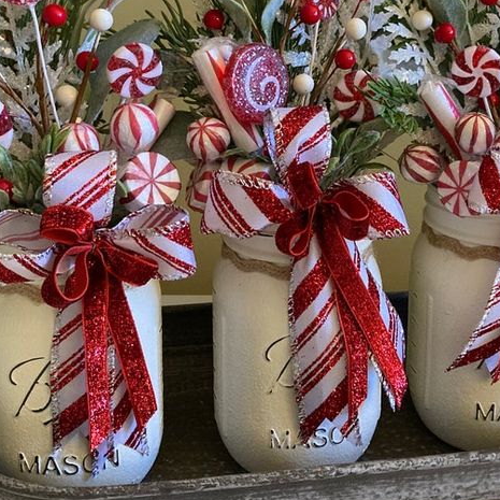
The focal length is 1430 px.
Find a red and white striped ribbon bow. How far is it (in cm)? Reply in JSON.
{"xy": [322, 265], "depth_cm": 67.6}
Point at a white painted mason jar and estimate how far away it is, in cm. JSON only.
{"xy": [451, 328], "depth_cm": 72.4}
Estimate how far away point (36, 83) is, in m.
0.693
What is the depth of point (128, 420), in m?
0.676
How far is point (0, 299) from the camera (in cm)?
67.2
